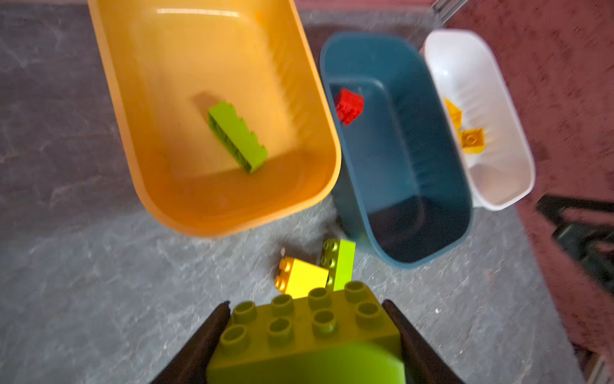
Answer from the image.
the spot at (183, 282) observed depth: 20 cm
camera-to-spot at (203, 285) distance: 20 cm
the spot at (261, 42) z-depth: 26 cm
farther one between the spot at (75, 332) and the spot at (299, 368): The spot at (75, 332)
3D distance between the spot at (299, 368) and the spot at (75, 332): 21 cm
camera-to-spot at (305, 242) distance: 25 cm
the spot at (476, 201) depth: 28 cm
